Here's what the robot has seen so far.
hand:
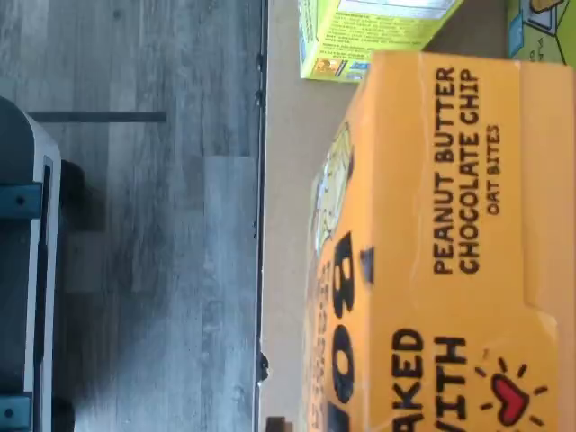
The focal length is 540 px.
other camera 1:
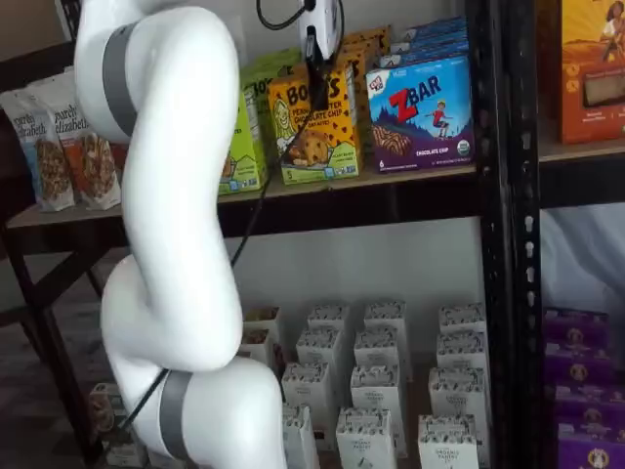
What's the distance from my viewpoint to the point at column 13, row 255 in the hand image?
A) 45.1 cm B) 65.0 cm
B
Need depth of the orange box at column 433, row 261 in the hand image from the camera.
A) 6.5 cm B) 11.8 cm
B
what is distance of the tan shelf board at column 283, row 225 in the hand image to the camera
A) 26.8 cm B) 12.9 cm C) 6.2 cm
A
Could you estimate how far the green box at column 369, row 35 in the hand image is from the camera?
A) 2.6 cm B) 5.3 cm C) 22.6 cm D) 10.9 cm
C
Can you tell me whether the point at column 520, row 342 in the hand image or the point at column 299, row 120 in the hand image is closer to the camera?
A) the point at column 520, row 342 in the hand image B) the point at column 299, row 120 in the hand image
A
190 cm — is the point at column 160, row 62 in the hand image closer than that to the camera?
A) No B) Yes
B
